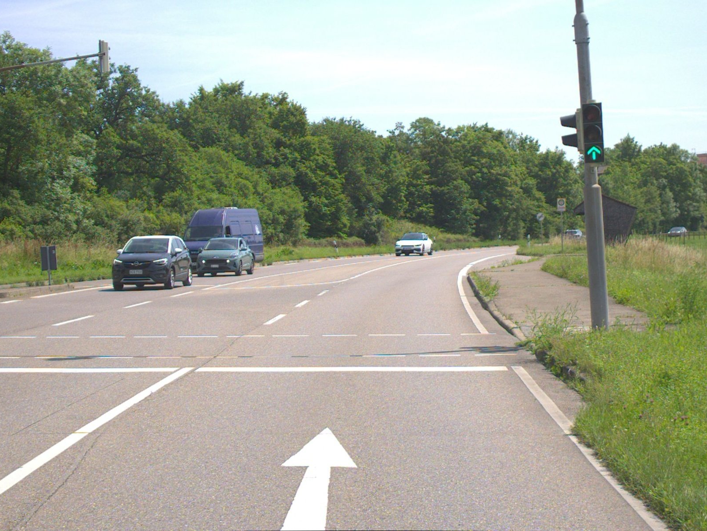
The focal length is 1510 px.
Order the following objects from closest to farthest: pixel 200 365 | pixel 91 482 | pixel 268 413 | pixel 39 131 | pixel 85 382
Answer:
pixel 91 482 < pixel 268 413 < pixel 85 382 < pixel 200 365 < pixel 39 131

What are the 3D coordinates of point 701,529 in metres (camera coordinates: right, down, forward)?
(1.73, 1.30, 7.55)

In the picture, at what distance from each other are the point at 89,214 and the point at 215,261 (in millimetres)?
22375

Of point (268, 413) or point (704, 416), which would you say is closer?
point (704, 416)

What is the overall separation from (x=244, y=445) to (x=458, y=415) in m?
2.41

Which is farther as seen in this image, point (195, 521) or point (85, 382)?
point (85, 382)

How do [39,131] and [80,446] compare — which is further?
[39,131]

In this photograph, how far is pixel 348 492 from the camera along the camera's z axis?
894cm

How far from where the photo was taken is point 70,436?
448 inches

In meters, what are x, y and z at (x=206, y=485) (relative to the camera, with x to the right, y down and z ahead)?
(-0.90, 1.33, 9.21)

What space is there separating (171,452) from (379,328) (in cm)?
1371

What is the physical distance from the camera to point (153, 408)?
13.3 m

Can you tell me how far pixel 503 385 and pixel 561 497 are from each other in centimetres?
630

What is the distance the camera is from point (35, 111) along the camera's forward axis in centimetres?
7548

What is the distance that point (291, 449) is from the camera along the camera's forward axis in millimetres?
10754

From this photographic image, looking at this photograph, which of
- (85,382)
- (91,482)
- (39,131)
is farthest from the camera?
(39,131)

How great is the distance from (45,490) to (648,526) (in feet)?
11.6

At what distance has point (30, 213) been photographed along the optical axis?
7363 centimetres

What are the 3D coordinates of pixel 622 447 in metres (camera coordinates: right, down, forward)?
(1.80, 1.21, 10.15)

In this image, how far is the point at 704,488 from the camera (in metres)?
8.24

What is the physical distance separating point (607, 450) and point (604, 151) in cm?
1055

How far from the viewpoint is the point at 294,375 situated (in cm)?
1627

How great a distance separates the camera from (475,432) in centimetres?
1178
